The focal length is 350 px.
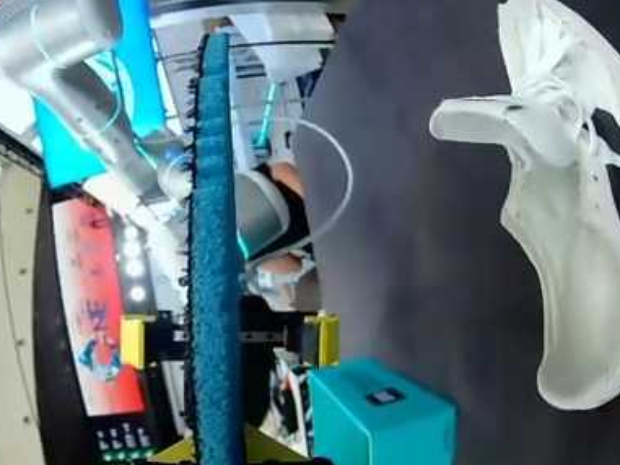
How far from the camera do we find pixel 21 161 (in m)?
4.205

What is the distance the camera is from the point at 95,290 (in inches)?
202.79

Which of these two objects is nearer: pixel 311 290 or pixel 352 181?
pixel 352 181

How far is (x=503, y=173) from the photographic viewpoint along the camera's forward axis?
31.2cm

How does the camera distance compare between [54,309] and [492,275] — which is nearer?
[492,275]

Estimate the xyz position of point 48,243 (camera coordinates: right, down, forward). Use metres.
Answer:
(-4.510, 0.002, 4.762)

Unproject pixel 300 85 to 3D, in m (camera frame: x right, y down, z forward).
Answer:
(-0.028, -1.272, 2.791)

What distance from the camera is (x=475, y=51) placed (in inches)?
11.79

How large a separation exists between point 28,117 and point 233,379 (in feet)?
14.274

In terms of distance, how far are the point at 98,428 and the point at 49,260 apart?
334.2cm

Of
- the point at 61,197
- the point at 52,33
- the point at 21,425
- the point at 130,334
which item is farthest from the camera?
the point at 61,197

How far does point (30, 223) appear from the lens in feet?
14.606

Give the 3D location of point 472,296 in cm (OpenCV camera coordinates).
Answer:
(20.2, 6.8, 38.3)

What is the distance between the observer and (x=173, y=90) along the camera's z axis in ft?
11.887

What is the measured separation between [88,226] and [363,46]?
20.358ft

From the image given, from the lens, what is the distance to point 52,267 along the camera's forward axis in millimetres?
4781

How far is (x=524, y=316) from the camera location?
0.981ft

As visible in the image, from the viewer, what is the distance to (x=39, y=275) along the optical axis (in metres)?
4.440

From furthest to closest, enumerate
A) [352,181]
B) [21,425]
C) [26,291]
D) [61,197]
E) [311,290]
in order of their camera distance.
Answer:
[61,197] → [26,291] → [21,425] → [311,290] → [352,181]

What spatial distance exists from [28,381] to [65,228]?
2851 millimetres

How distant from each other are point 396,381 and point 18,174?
20.918 ft

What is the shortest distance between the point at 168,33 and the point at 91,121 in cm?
301.5
